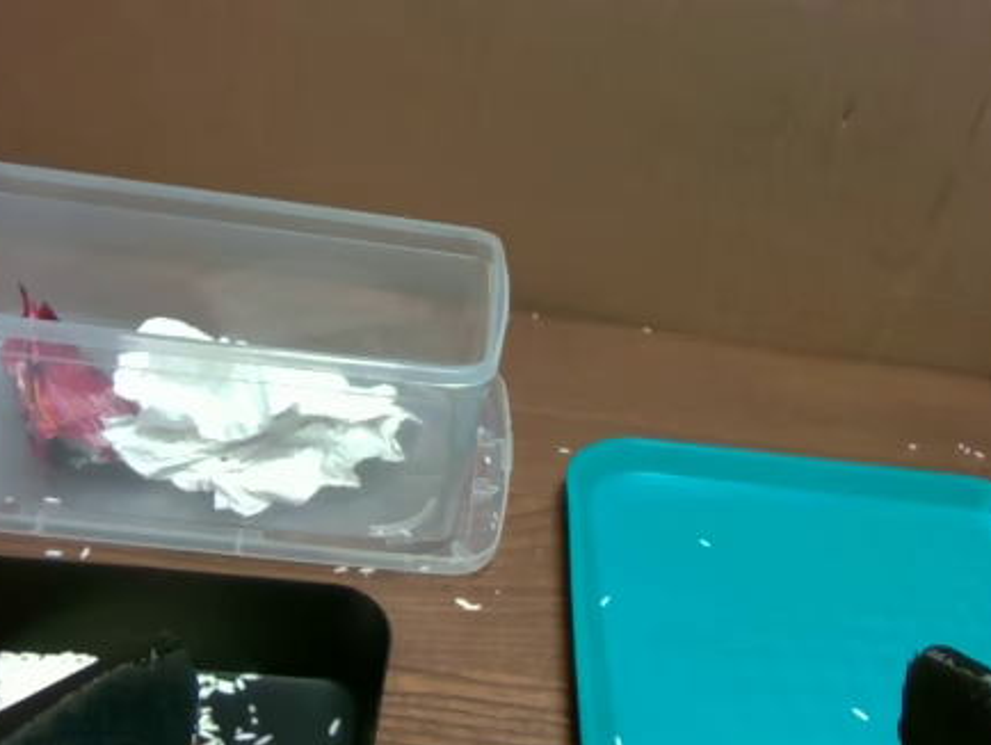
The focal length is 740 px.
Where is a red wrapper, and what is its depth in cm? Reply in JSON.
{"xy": [65, 389], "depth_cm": 30.5}
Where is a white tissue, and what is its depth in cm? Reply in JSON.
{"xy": [259, 435], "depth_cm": 32.3}
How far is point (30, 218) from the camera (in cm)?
42.2
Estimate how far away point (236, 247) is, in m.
0.444
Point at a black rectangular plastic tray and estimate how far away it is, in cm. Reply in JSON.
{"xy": [300, 631], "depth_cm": 26.8}
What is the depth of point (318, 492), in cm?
35.2
